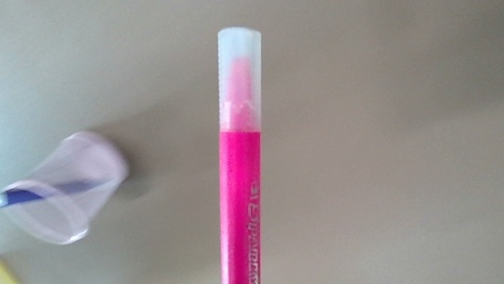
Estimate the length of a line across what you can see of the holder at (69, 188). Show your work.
Physical size ≈ 8.3 cm
Opposite edges: (45, 160), (92, 217)
Apparent size = √((92 - 45)² + (217 - 160)²) = 74 px
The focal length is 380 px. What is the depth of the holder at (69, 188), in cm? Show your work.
Distance from the camera = focal length · physical size / apparent size = 380 · 8.3 / 74 = 42.6 cm
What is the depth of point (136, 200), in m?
0.498
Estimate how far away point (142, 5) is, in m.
0.324
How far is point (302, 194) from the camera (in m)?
0.419
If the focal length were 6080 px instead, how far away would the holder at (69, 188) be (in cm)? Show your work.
Distance from the camera = focal length · physical size / apparent size = 6080 · 8.3 / 74 = 681.9 cm
